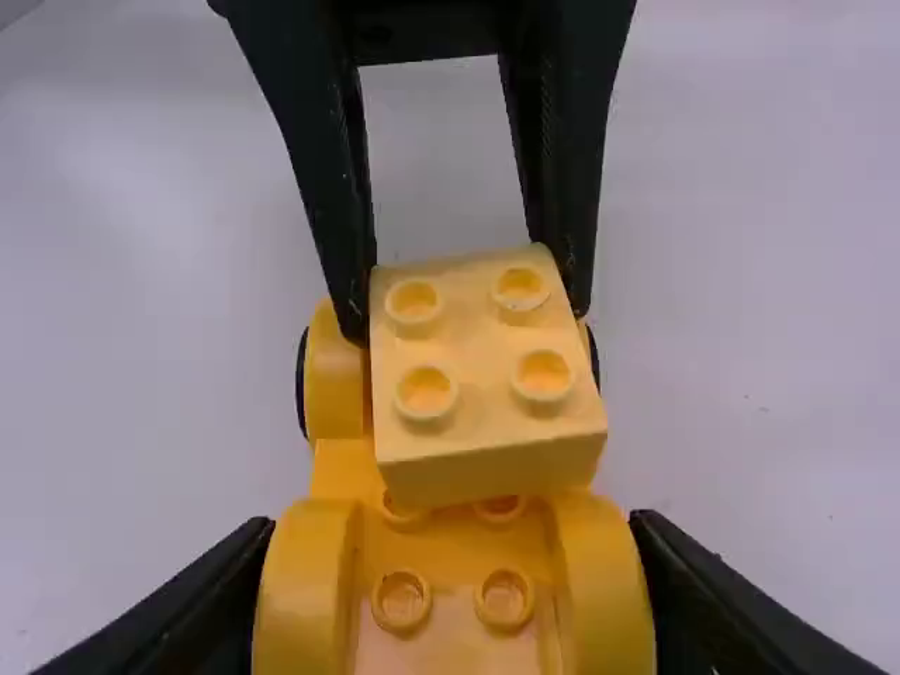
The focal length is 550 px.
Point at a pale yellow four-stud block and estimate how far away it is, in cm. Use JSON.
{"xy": [471, 336], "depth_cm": 8.7}
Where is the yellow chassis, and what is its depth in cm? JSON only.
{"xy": [453, 570], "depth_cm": 8.8}
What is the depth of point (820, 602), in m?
0.105
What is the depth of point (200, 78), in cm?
25.4
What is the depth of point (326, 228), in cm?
8.8
